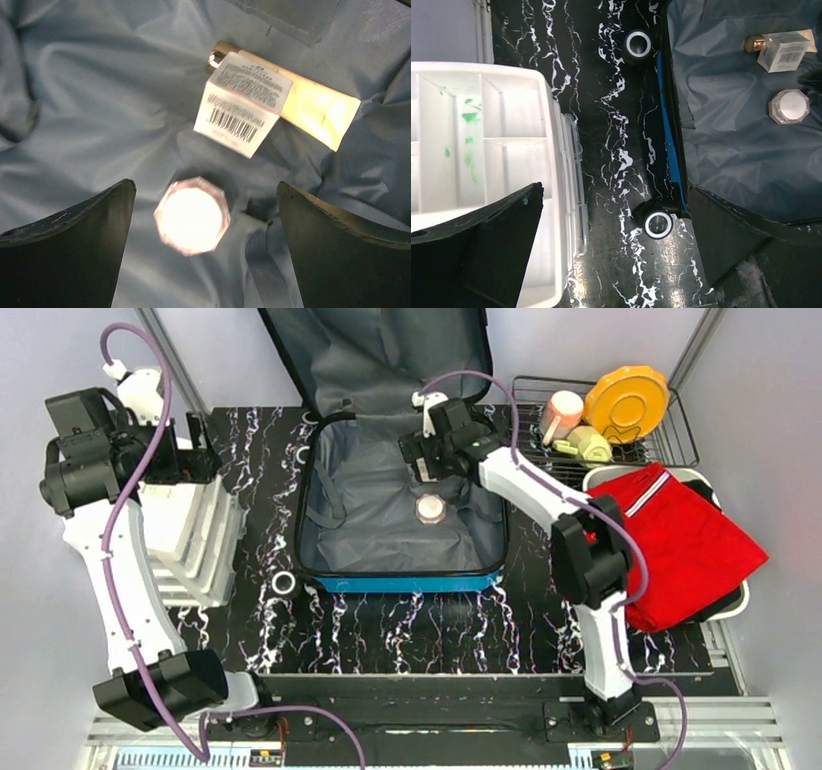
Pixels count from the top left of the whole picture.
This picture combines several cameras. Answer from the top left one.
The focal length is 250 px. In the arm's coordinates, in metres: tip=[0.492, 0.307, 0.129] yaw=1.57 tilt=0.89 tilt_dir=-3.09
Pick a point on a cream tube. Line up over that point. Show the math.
Cream tube: pixel (315, 109)
Spot straight below the gripper: (212, 179)
Error right in the picture ≈ 0.093 m
Error up in the picture ≈ 0.062 m
Picture right, in the arm's axes = (cos(yaw), sin(yaw)) = (cos(1.57), sin(1.57)) = (0.001, 1.000)
Picture up, in the arm's axes = (-sin(yaw), cos(yaw)) = (-1.000, 0.001)
Move = error right · picture right + error up · picture up = 0.093 · (0.001, 1.000) + 0.062 · (-1.000, 0.001) = (-0.062, 0.093) m
Target = tip + move = (0.492, 0.307) + (-0.062, 0.093) = (0.430, 0.400) m
Distance to move = √((-0.062)² + 0.093²) = 0.112 m
Lined up before moving (within 0.02 m)? 0.112 ≥ 0.02, so no
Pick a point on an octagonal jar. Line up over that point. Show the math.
Octagonal jar: pixel (192, 216)
Spot straight below the gripper: (212, 179)
Error right in the picture ≈ -0.017 m
Error up in the picture ≈ -0.032 m
Picture right, in the arm's axes = (cos(yaw), sin(yaw)) = (cos(1.57), sin(1.57)) = (0.001, 1.000)
Picture up, in the arm's axes = (-sin(yaw), cos(yaw)) = (-1.000, 0.001)
Move = error right · picture right + error up · picture up = -0.017 · (0.001, 1.000) + (-0.032) · (-1.000, 0.001) = (0.032, -0.017) m
Target = tip + move = (0.492, 0.307) + (0.032, -0.017) = (0.524, 0.290) m
Distance to move = √(0.032² + (-0.017)²) = 0.036 m
Lined up before moving (within 0.02 m)? 0.036 ≥ 0.02, so no
